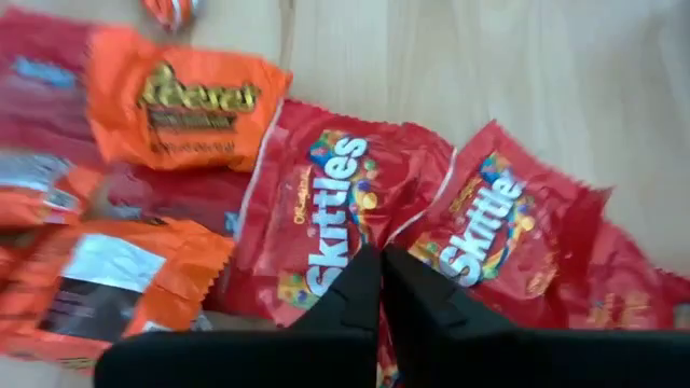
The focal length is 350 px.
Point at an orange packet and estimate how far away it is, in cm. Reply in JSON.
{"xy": [185, 100], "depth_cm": 13.5}
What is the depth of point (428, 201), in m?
0.119
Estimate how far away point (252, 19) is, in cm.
17.0
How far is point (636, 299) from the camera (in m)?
0.127
